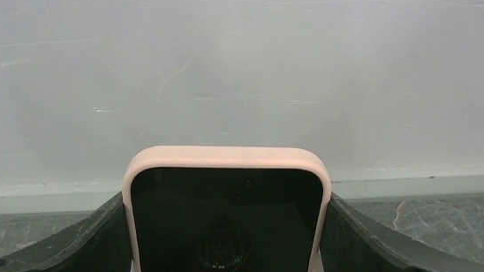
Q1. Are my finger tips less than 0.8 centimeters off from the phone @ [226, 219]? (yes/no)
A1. No

